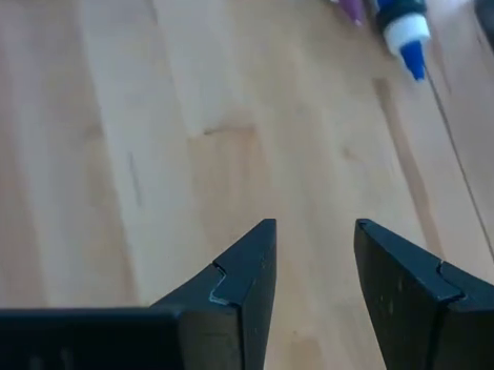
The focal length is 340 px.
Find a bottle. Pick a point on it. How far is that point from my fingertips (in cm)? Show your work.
Where the fingertips would meet: at (324, 239), depth ≈ 10.9 cm
Bottle: at (400, 8), depth ≈ 22.3 cm
Forward = object depth - fingertip depth = 22.3 - 10.9 = 11.4 cm
Right of the fingertips ≈ 6.2 cm
Down from the fingertips ≈ -13.1 cm
Straight-line distance = √(forward² + right² + down²) = √(11.4² + 6.2² + (-13.1)²) = 18.4 cm
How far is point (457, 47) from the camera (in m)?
0.261
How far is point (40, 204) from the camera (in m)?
0.191
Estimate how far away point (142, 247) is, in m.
0.196
